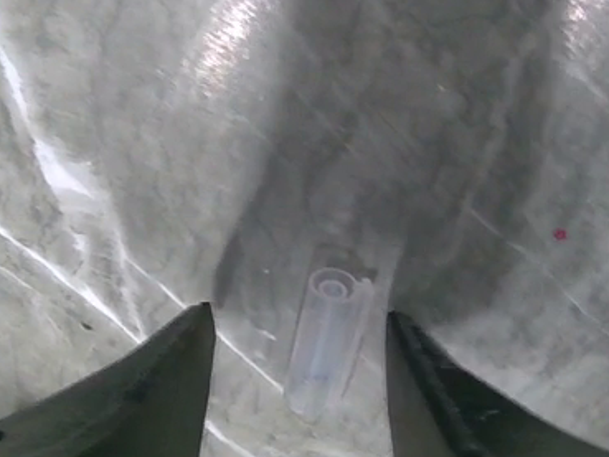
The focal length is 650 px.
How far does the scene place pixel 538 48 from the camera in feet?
0.36

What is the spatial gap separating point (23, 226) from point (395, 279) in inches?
3.52

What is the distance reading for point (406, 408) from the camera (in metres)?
0.11

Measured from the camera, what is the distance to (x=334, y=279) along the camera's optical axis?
0.481ft

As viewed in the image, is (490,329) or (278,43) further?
(490,329)

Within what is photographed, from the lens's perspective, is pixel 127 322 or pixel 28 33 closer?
pixel 28 33

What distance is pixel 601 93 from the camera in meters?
0.11

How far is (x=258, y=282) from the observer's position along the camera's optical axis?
0.498ft

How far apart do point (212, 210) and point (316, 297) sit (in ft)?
0.10

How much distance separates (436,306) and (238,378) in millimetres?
59

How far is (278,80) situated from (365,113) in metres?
0.02

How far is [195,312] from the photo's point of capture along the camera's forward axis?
14.2 cm

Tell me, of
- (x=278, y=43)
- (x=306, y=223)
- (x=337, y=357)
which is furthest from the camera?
(x=337, y=357)

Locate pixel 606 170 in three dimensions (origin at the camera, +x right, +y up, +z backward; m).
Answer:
(0.056, 0.011, -0.119)

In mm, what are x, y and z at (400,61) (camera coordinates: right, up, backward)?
(17, 30, -115)

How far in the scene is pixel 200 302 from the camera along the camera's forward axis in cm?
14.9

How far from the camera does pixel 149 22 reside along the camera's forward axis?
0.397 feet
